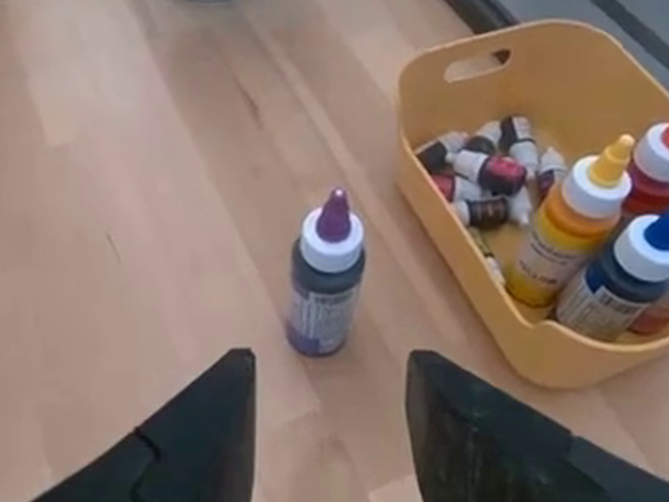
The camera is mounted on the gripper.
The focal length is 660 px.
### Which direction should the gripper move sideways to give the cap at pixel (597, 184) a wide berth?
Left.

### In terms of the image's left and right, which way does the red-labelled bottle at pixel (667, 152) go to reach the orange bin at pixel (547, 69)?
Left.

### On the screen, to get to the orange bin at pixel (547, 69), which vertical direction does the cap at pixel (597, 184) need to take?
Up.

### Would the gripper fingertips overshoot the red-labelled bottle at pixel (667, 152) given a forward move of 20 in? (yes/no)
Yes.

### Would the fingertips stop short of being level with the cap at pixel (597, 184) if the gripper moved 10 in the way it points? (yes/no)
No.

